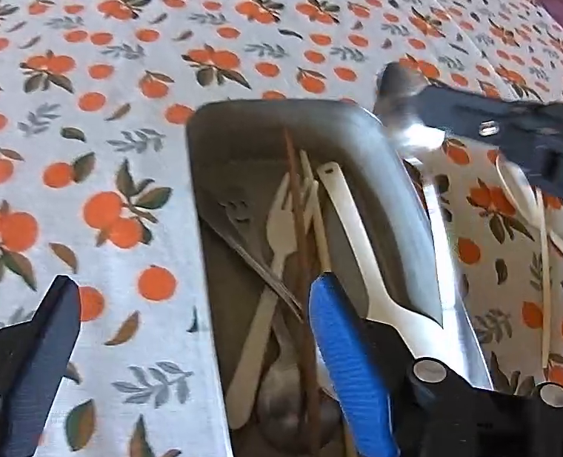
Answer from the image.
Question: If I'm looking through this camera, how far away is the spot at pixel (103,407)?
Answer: Around 7.8 in.

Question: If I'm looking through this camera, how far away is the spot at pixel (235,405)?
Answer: Around 8.2 in.

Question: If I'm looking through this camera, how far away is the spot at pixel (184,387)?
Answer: Around 8.5 in.

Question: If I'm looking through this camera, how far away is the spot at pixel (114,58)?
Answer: Around 13.5 in.

